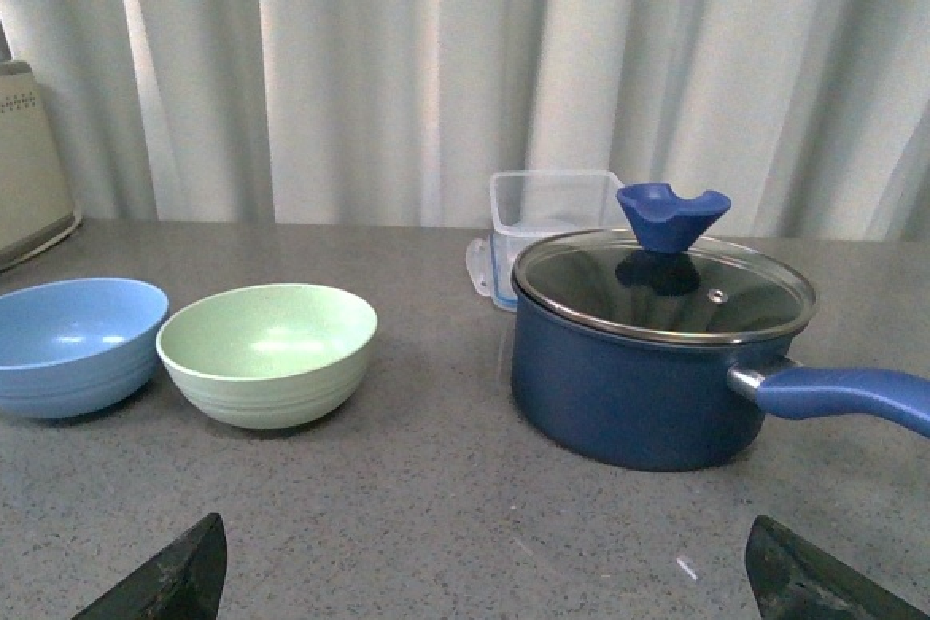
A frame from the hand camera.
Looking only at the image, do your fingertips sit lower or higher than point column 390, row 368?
lower
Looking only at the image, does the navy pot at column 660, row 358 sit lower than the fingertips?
no
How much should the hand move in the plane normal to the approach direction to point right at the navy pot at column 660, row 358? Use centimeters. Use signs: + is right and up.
(11, -8)
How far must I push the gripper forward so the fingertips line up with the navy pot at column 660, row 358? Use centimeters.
21
